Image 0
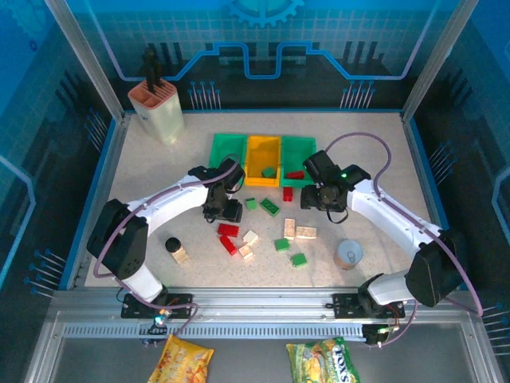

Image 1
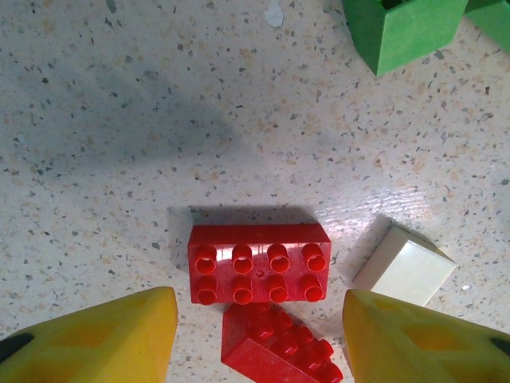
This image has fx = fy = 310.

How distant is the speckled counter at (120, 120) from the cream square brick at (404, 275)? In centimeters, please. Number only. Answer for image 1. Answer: 15
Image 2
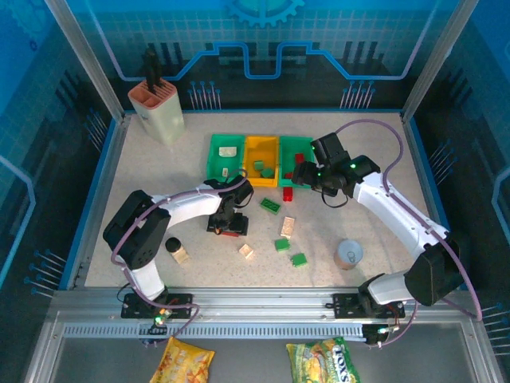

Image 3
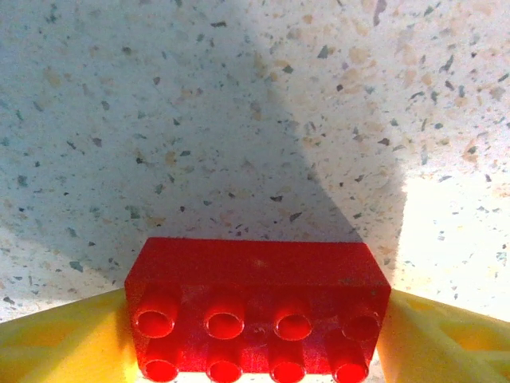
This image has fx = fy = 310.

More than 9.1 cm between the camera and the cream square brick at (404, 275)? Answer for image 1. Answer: Yes
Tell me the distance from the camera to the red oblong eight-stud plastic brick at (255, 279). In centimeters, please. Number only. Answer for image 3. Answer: 8
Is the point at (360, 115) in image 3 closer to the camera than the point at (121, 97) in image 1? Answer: Yes
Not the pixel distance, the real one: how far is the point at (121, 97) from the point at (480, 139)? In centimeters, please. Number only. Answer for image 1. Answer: 16
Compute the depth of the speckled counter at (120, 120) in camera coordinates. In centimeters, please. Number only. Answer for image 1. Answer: 13
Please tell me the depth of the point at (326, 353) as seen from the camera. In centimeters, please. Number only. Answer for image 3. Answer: 8
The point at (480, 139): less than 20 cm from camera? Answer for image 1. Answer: Yes
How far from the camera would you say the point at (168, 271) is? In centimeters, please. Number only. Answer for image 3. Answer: 8
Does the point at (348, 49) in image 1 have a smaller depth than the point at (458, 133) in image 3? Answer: No
